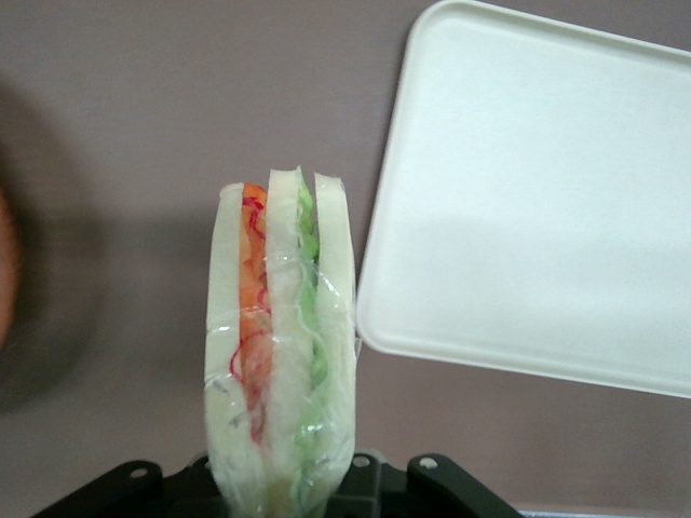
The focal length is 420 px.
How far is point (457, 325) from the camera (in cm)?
34.8
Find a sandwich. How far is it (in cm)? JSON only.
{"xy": [279, 356], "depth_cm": 11.2}
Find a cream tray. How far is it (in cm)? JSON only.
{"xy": [540, 217], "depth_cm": 33.2}
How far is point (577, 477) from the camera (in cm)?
39.2
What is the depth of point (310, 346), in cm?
11.8
